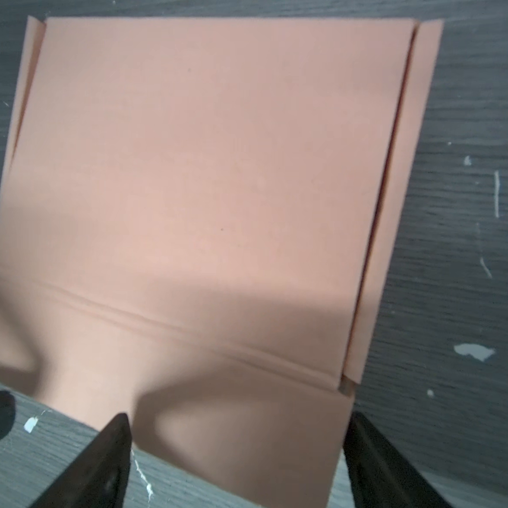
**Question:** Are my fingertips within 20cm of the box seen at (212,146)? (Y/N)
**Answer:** Y.

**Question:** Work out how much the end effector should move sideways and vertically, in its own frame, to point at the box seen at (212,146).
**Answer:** Left 0.7cm, up 7.6cm.

